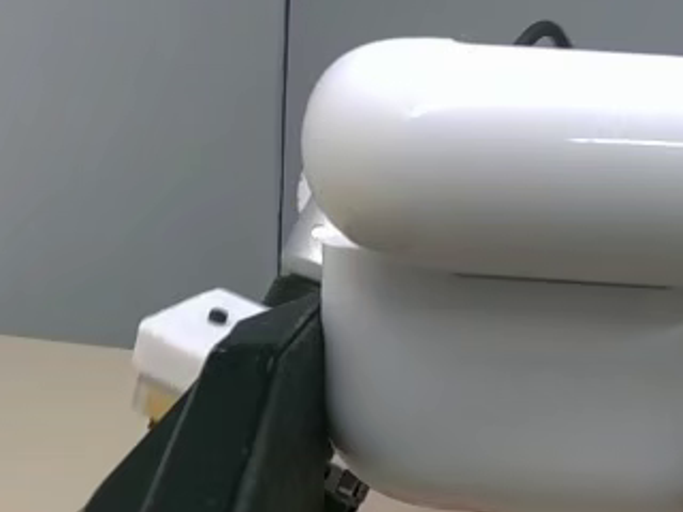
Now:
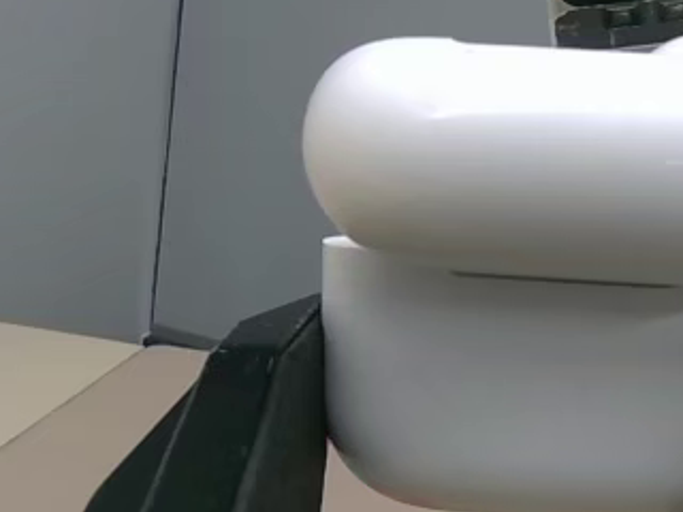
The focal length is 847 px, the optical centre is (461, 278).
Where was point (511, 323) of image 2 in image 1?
moved
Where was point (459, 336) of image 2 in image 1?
moved
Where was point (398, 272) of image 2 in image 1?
moved
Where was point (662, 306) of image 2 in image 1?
moved
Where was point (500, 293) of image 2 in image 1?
moved
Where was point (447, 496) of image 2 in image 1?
on the gripper
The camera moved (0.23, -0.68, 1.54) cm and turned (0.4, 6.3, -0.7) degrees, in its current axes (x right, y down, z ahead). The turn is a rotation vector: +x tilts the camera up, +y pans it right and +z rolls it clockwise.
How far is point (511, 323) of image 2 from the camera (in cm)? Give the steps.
In image 1: it moved, so can't triangulate
Depth by eye ≈ 8.5 cm
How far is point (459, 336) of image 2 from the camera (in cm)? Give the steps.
In image 1: it moved, so can't triangulate
Depth by eye ≈ 8.6 cm
